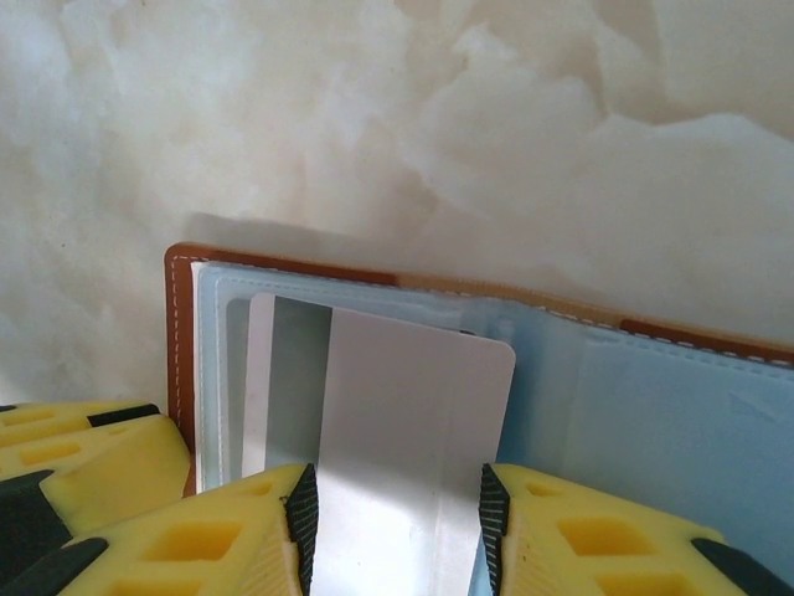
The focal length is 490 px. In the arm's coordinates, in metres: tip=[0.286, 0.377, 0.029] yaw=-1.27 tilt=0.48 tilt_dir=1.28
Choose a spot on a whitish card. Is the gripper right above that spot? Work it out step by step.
Whitish card: pixel (416, 397)
Spot straight below the gripper: (411, 472)
Offset right in the picture ≈ 0.001 m
Offset up in the picture ≈ 0.016 m
Picture right, in the arm's axes = (cos(yaw), sin(yaw)) = (cos(-1.27), sin(-1.27)) = (0.296, -0.955)
Picture up, in the arm's axes = (-sin(yaw), cos(yaw)) = (0.955, 0.296)
Move = offset right × picture right + offset up × picture up = 0.001 × (0.296, -0.955) + 0.016 × (0.955, 0.296) = (0.016, 0.004) m
Target = tip + move = (0.286, 0.377) + (0.016, 0.004) = (0.302, 0.381) m
Distance to move = √(0.016² + 0.004²) = 0.016 m
Lined up (within 0.02 m)? 0.016 < 0.02, so yes
